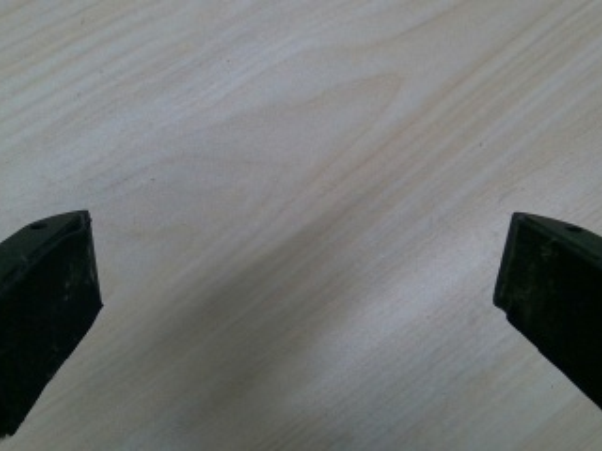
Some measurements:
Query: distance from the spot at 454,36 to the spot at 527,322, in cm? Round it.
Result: About 12 centimetres apart.
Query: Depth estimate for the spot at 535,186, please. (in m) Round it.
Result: Maybe 0.16 metres.
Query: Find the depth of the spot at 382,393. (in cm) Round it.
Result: Maybe 15 centimetres.
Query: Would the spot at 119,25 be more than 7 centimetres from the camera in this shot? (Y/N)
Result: Y
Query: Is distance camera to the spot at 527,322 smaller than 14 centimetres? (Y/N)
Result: Y
